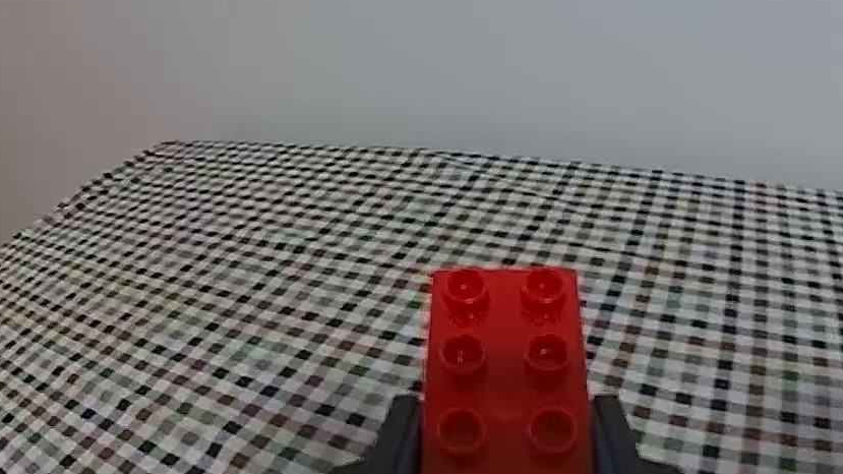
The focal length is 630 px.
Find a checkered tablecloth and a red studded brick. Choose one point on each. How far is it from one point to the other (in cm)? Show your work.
Checkered tablecloth: pixel (116, 376), depth ≈ 28.8 cm
Red studded brick: pixel (504, 427), depth ≈ 11.2 cm
Offset in the image plane ≈ 21.3 cm
Depth offset = 28.8 - 11.2 = 17.6 cm
Total distance = √(offset in the image plane² + depth offset²) = √(21.3² + 17.6²) = 27.6 cm
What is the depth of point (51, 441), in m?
0.244
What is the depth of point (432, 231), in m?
0.410
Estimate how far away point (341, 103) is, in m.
0.523
